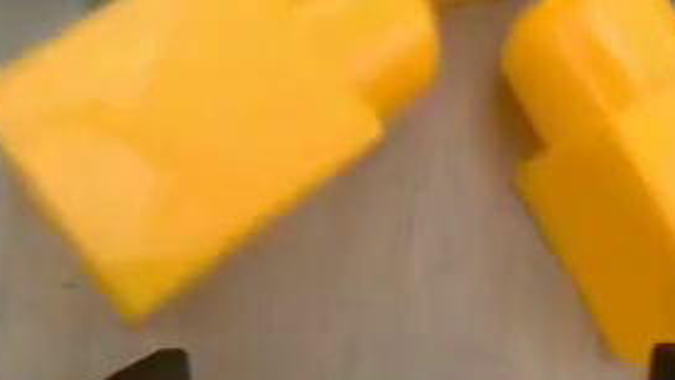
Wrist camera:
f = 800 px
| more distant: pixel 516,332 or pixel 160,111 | pixel 516,332 |
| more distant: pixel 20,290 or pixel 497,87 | pixel 497,87 |
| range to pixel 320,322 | 5 inches |
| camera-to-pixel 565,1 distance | 5 inches |
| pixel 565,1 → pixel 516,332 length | 2 inches |
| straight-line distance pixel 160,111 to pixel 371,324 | 2 inches |
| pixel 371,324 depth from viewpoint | 5 inches |
